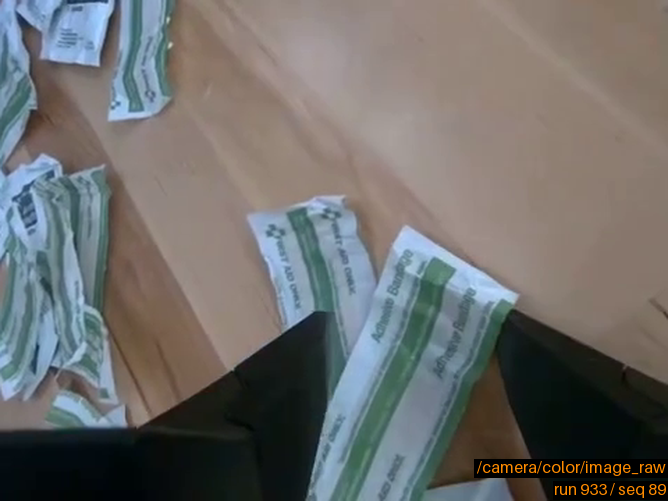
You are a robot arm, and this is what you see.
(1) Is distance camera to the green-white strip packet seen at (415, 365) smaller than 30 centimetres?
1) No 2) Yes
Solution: 2
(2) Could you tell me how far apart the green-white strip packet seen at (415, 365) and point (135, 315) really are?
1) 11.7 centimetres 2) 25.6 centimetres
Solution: 1
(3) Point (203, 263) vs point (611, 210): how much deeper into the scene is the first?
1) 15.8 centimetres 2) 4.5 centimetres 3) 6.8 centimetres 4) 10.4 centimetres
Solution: 3
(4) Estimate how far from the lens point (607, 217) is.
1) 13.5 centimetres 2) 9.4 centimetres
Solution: 2
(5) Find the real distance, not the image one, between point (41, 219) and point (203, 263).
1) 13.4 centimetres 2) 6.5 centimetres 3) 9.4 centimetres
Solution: 3
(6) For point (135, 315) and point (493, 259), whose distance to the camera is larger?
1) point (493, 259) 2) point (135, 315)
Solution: 2
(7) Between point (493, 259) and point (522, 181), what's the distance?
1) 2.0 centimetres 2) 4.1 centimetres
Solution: 1
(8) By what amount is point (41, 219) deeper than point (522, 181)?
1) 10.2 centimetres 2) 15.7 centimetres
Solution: 1
